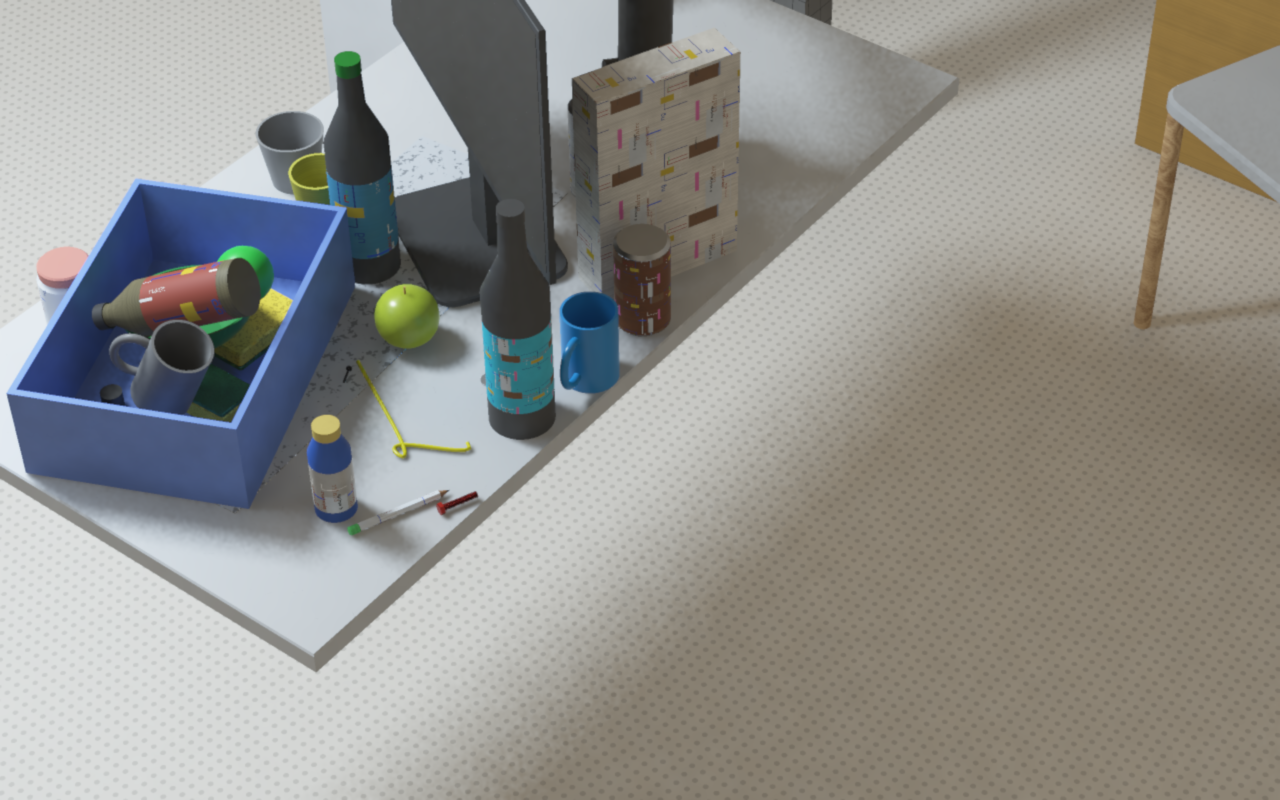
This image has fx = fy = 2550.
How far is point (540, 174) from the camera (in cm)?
272.3
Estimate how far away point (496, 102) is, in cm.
281.4
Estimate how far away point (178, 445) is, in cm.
272.4
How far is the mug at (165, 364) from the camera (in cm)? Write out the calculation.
Physical size ≈ 9.7 cm
Opposite edges: (155, 330), (180, 414)
Size in pixels = √((180 − 155)² + (414 − 330)²) = 88 px
Depth = focal length × physical size ÷ size in pixels = 2550 × 9.7 ÷ 88 = 281.1 cm
